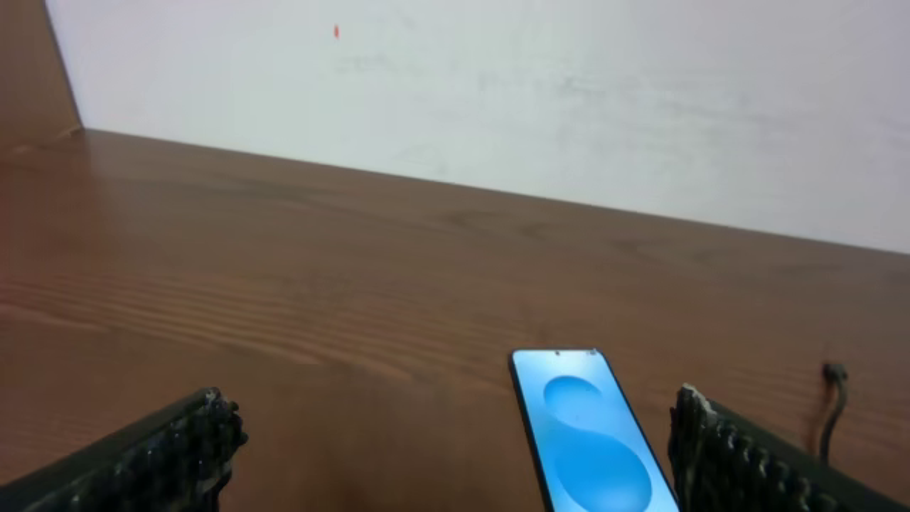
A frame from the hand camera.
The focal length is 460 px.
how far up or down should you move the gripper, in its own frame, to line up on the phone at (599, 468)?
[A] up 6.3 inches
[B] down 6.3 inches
B
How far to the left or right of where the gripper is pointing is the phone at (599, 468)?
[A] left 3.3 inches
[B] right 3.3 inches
B
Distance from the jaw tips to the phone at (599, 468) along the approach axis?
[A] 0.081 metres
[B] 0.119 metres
B
